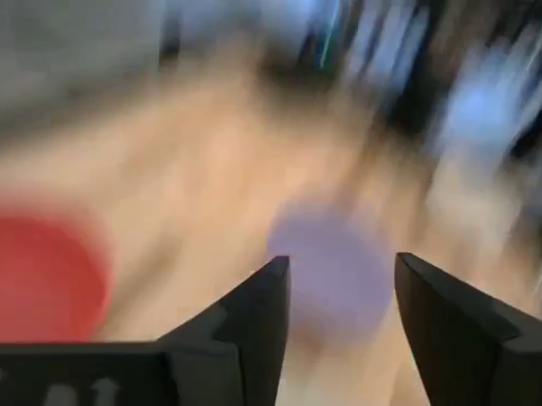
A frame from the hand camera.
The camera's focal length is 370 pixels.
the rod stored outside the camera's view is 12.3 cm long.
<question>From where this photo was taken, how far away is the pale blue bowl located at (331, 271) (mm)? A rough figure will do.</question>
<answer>Somewhere near 350 millimeters.</answer>
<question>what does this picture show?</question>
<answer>a very blurry view past two black gripper fingers of a tan surface with a round purplish object and a red object on it.</answer>
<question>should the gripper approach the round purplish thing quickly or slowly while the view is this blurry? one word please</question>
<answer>slowly</answer>
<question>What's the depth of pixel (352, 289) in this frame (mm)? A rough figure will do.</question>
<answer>It's about 347 millimeters away.</answer>
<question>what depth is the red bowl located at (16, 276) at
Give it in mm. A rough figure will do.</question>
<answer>Looks like 306 millimeters.</answer>
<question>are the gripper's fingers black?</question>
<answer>yes, they're black</answer>
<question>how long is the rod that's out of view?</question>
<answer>12.3 cm</answer>
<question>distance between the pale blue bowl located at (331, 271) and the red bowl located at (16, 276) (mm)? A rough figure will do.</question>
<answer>Around 262 millimeters, point to point.</answer>
